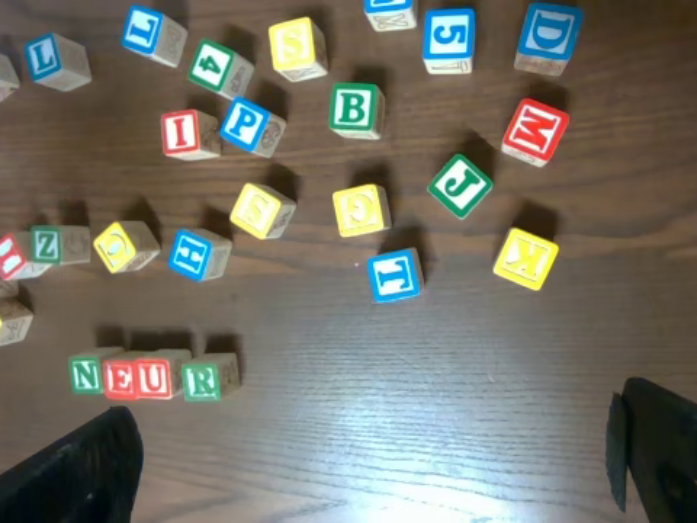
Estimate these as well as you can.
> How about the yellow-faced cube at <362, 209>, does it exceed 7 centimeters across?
No
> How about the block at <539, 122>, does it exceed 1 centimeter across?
Yes
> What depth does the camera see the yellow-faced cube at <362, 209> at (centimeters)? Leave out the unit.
30.8
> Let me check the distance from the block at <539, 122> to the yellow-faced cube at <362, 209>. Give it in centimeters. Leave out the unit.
11.9
